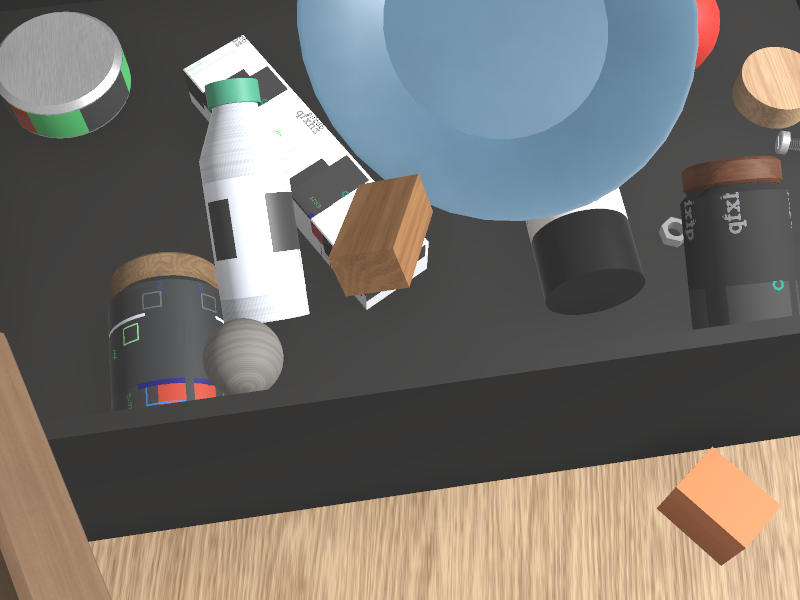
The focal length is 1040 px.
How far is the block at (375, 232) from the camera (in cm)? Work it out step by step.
Real size ≈ 4.2 cm
Edges: (343, 222), (421, 247)
Size in pixels = √((421 − 343)² + (247 − 222)²) = 82 px
Distance = focal length × real size / size in pixels = 1040 × 4.2 / 82 = 53.3 cm
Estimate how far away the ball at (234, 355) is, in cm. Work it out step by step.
Real size ≈ 4.1 cm
Edges: (203, 360), (282, 349)
Size in pixels = √((282 − 203)² + (360 − 349)²) = 80 px
Distance = focal length × real size / size in pixels = 1040 × 4.1 / 80 = 53.3 cm
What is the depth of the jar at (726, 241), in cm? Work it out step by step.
Real size ≈ 6.0 cm
Edges: (684, 246), (792, 235)
Size in pixels = √((792 − 684)² + (246 − 235)²) = 109 px
Distance = focal length × real size / size in pixels = 1040 × 6.0 / 109 = 57.2 cm
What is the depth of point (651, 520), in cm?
59.1
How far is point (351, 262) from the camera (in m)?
0.507
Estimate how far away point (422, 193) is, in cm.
54.6
